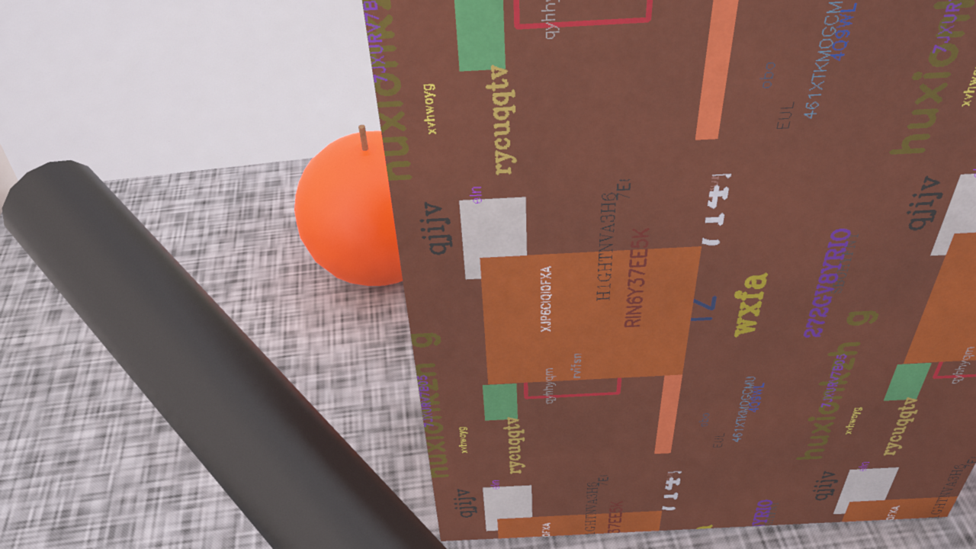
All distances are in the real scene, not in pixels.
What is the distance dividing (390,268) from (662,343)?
0.145 metres

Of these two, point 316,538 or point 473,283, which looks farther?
point 473,283

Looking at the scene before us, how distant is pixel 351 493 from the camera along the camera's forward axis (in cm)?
15.7

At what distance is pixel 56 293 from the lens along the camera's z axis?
384 millimetres

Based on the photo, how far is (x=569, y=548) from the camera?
0.289 meters

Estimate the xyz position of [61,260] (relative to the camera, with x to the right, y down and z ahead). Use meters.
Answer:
(-0.086, -0.003, 0.187)

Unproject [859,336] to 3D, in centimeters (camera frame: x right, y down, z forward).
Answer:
(9.2, 1.5, 23.2)

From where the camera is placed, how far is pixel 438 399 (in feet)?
0.802

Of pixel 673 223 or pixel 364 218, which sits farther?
pixel 364 218

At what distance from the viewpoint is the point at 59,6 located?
211.1 cm

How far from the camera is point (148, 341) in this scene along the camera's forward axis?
0.175 metres

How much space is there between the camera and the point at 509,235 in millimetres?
207

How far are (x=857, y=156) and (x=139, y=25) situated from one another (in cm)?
207.9

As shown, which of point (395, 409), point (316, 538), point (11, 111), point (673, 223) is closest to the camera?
point (316, 538)

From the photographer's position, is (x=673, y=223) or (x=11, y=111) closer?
(x=673, y=223)

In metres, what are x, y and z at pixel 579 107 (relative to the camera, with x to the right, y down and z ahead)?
(0.018, -0.033, 0.184)

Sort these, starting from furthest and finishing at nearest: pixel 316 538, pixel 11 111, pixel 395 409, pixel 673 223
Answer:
pixel 11 111 > pixel 395 409 > pixel 673 223 > pixel 316 538

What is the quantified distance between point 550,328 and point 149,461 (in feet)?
0.552

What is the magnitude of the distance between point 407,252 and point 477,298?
0.071 ft

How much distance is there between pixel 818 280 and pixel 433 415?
0.103 metres

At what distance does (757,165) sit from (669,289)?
0.038 metres

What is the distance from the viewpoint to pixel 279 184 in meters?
0.431

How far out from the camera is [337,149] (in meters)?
0.353
